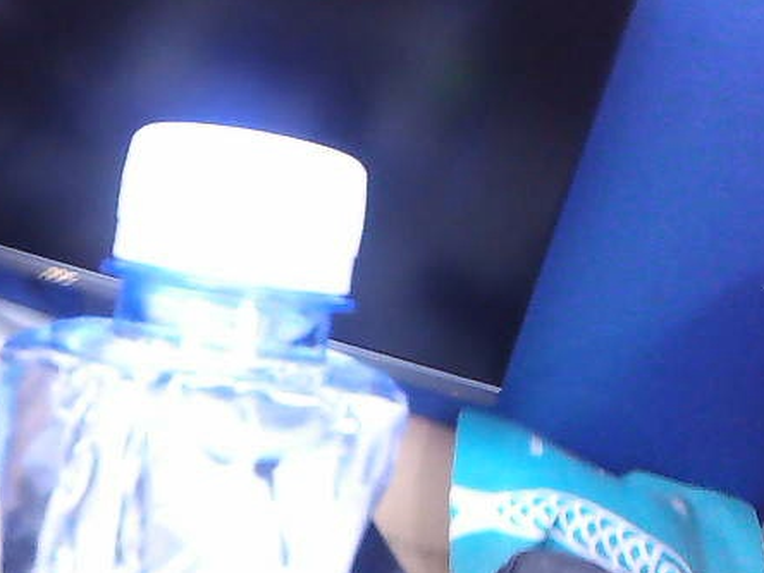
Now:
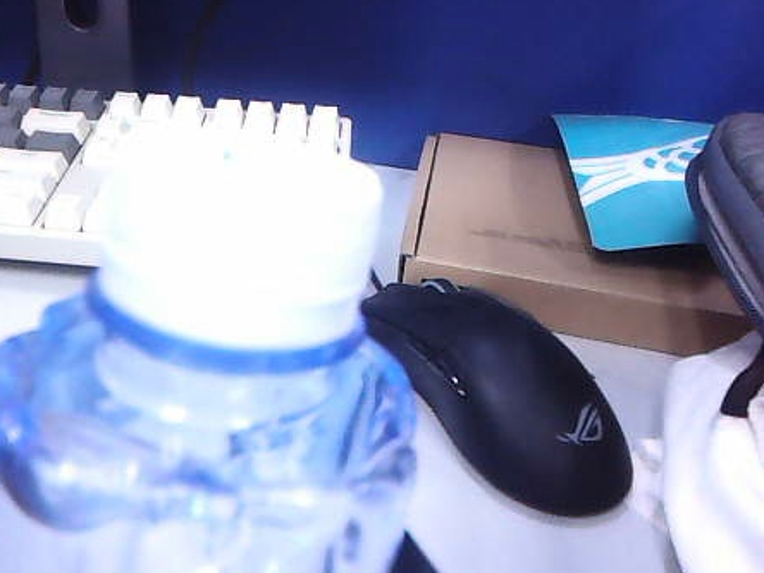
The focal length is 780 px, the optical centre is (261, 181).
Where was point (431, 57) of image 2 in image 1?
hidden
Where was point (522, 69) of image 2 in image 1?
hidden
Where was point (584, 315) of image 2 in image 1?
out of view
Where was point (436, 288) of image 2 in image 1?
out of view
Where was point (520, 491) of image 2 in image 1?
out of view
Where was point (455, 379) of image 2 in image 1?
out of view
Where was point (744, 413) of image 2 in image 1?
out of view
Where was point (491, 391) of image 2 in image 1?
out of view
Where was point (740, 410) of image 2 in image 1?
out of view
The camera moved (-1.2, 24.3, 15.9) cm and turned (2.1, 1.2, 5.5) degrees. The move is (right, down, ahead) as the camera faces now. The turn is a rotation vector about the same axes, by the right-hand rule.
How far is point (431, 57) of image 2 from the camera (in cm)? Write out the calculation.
Match in image 1: hidden, so can't triangulate
Depth ≈ 49.9 cm
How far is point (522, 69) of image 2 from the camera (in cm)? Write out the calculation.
Match in image 1: hidden, so can't triangulate
Depth ≈ 49.1 cm
